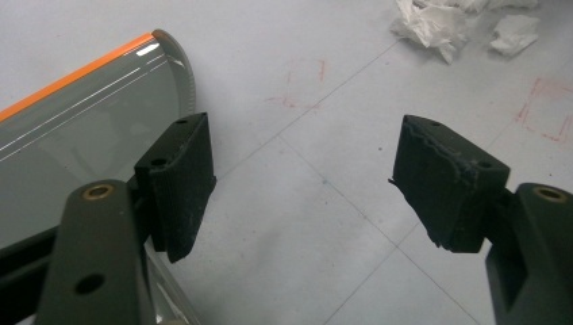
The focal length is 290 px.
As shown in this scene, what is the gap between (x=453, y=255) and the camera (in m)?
0.144

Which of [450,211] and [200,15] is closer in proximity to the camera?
[450,211]

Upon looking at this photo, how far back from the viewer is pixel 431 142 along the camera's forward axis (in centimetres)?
8.7

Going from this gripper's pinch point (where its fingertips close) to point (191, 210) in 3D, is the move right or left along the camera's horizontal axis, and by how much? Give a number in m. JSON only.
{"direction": "left", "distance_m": 0.034}

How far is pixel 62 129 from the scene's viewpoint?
190 mm

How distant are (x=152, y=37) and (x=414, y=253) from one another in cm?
22.6

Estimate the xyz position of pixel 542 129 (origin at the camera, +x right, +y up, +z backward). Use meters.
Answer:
(0.152, 0.020, -0.173)

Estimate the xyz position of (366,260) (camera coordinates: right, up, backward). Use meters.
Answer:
(0.040, -0.048, -0.145)

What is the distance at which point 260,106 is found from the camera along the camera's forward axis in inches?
7.61

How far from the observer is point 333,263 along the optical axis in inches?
5.73

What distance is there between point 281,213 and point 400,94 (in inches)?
4.35

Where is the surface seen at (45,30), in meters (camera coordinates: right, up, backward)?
(-0.200, 0.109, -0.241)

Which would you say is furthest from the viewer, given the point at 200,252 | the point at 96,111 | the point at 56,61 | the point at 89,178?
the point at 56,61

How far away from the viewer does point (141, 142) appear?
0.183 m

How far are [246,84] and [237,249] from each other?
4.38 inches

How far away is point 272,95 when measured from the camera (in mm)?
197

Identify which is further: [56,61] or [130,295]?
[56,61]

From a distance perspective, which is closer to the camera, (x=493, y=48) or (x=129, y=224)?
(x=129, y=224)

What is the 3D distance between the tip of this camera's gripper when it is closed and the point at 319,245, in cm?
6.4

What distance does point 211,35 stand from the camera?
8.97 inches

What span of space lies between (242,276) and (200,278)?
0.069 ft

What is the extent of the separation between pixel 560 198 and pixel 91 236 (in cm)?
10.6

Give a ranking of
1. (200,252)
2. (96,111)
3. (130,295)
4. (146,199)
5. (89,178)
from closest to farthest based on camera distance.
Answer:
1. (130,295)
2. (146,199)
3. (200,252)
4. (89,178)
5. (96,111)

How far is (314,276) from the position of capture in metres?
0.143

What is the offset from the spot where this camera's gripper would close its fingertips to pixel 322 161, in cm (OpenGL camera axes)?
(1.6, -0.4, -6.4)

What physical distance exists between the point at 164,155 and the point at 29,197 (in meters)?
0.147

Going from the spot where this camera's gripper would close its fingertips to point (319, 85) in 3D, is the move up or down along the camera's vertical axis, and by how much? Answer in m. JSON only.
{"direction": "up", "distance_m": 0.047}
